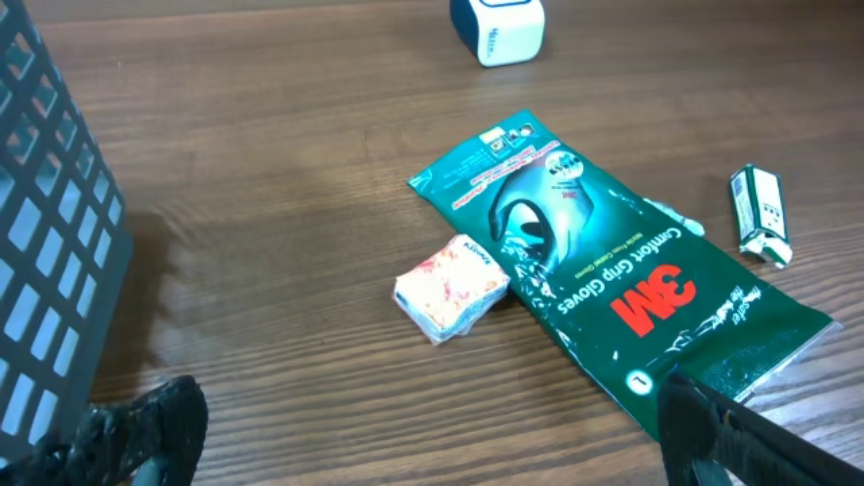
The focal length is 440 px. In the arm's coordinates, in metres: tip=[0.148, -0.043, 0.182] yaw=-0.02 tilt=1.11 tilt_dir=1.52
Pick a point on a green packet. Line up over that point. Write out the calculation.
Green packet: at (640, 297)
Spot straight below the gripper: below the image
Error right in the image ~ 0.154 m
Error up in the image ~ 0.123 m
Image right, in the arm's axes = (cos(yaw), sin(yaw)) = (cos(-0.02), sin(-0.02)) = (1.000, -0.020)
Image up, in the arm's axes = (-sin(yaw), cos(yaw)) = (0.020, 1.000)
Move = error right * image right + error up * image up = 0.154 * (1.000, -0.020) + 0.123 * (0.020, 1.000) = (0.156, 0.120) m
Target = tip + move = (0.148, -0.043) + (0.156, 0.120) = (0.304, 0.077) m
Distance to move = sqrt(0.156**2 + 0.120**2) = 0.197 m
Already lined up (within 0.02 m)? 0.197 >= 0.02, so no
